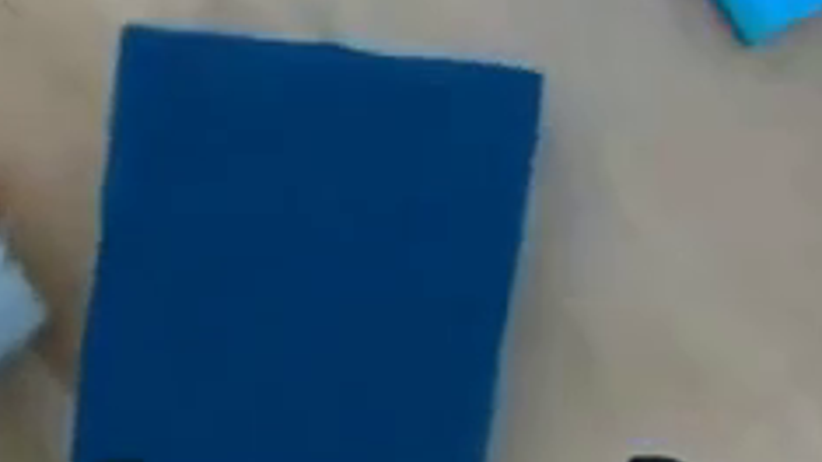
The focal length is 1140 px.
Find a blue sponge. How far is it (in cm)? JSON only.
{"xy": [320, 176], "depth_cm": 16.9}
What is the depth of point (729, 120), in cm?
17.3
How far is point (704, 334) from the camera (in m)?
0.176
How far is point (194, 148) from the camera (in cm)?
17.1
